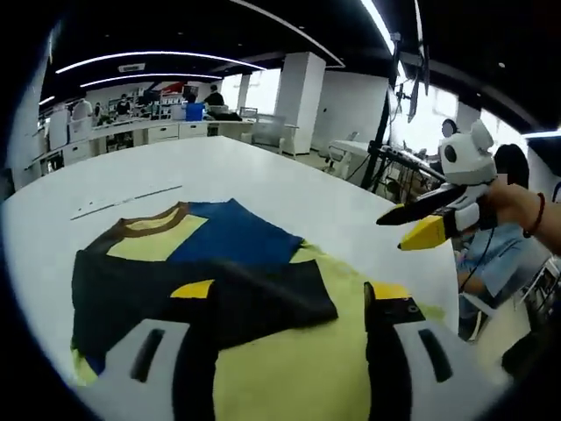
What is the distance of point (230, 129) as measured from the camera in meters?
3.052

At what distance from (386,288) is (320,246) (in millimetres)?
175

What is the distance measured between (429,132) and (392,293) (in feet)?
14.689

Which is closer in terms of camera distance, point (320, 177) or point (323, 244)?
point (323, 244)

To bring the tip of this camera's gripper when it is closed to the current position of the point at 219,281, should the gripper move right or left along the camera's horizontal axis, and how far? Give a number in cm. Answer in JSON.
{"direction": "left", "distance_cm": 7.1}

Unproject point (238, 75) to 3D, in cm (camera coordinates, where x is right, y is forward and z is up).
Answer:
(-183.7, 539.7, 477.8)

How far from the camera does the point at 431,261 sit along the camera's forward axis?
10.39 inches

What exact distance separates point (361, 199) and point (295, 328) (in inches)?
15.48

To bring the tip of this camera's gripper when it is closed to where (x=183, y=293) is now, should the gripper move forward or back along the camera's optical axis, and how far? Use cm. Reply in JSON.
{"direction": "back", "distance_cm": 4.4}

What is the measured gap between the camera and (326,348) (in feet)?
0.426

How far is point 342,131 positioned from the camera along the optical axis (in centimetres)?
455.4

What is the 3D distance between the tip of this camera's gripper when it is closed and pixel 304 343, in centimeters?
7.7

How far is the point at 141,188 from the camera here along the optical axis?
1.048 ft

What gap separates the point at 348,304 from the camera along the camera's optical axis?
179 millimetres

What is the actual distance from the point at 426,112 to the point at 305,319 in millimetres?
4596

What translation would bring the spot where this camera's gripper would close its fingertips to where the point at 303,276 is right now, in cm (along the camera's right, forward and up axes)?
(2.0, 8.3, -3.3)

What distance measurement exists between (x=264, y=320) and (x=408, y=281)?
21.3 centimetres

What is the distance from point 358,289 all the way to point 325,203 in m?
0.234

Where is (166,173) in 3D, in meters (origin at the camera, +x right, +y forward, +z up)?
(-0.329, 0.412, 0.088)

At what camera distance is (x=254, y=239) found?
24.9 centimetres

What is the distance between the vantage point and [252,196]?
1.221 ft

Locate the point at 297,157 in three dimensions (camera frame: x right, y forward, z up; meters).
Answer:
(0.212, 4.386, 1.177)

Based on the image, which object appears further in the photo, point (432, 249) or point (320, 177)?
point (320, 177)

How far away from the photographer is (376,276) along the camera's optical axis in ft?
0.731

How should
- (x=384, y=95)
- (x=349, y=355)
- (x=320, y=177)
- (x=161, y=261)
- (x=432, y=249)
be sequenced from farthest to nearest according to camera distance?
(x=384, y=95) → (x=320, y=177) → (x=432, y=249) → (x=161, y=261) → (x=349, y=355)

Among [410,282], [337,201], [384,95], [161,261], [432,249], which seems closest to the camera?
[161,261]

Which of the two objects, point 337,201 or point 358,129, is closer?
point 337,201
